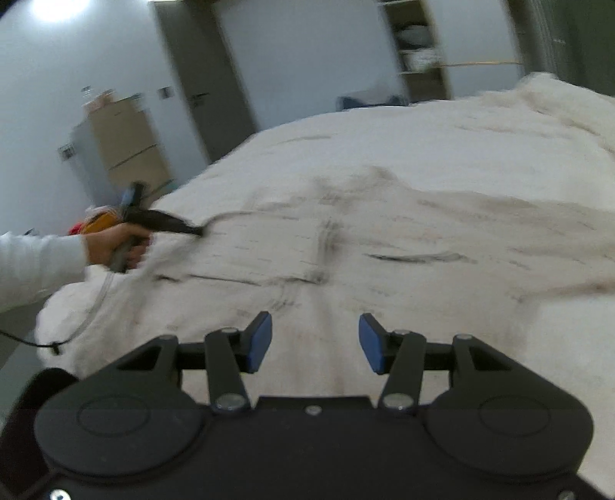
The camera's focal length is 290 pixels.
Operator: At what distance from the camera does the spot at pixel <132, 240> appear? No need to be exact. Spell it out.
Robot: forty-six centimetres
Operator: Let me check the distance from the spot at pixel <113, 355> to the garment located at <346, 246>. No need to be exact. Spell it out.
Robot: thirty-eight centimetres
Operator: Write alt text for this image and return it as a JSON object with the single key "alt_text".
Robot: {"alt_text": "View past a black gripper with blue fingertips toward rumpled cream fabric, with a hand at left holding a dark corded device."}
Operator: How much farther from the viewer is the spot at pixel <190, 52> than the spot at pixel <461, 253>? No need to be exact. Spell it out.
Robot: one hundred seventy centimetres
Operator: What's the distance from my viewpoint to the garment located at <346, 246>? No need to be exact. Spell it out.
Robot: thirty-nine centimetres
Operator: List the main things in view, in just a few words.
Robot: Gripper, cream fabric, hand, handheld device, cable, door, cabinets
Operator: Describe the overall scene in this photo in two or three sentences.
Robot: A robot gripper's dark body and two blue-tipped fingers fill the bottom of the view, in front of a large expanse of rumpled cream-coloured fabric. On the left, a hand in a white sleeve holds a dark handheld device with a cable. Behind the fabric is a room with pale walls, a dark door and cabinets.
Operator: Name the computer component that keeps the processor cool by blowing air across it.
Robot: The CPU fan
